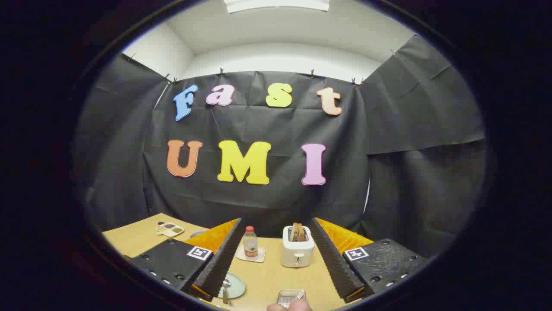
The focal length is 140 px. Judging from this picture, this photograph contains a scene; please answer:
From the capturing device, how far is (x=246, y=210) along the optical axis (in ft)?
2.615

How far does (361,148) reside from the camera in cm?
87.5

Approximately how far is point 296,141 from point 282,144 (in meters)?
0.093

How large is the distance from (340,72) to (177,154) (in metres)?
1.670

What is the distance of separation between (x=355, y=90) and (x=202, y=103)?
1282 millimetres

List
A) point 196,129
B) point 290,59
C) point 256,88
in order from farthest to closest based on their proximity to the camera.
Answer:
1. point 290,59
2. point 256,88
3. point 196,129

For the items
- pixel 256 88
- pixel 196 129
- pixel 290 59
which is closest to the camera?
pixel 196 129

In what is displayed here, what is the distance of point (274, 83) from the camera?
948mm

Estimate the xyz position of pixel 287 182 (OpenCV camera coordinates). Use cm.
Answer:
(4.8, 17.3, 84.0)

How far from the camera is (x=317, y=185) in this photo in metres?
0.851

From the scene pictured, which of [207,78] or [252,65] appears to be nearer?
[207,78]

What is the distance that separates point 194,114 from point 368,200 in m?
1.457

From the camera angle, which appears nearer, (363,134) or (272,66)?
(363,134)

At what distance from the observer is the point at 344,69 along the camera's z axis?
1.051 m

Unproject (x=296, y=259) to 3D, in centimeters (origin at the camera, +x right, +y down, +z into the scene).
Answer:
(6.0, 42.3, 36.7)

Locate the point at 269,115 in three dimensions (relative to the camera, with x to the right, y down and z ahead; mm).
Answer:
(-73, -332, 902)

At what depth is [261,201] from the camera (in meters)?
0.815

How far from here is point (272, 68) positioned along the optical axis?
0.979m

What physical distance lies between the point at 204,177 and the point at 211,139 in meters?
0.296

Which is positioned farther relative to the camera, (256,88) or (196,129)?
(256,88)

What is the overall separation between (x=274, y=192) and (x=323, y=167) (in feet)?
1.179

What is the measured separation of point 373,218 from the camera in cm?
68.5

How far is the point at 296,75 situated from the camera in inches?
38.63
